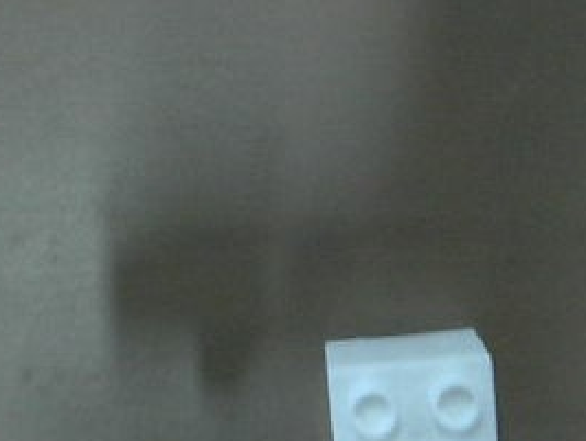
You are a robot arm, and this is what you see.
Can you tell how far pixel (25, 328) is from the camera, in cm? Its depth is about 21.0 cm.
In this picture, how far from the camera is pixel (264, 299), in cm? That's 20.9 cm.
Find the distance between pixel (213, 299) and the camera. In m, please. 0.209 m from the camera.
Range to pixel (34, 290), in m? Maybe 0.209 m.
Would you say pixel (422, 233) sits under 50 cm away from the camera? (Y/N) Y
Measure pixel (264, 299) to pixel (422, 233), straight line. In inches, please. approx 1.4 in
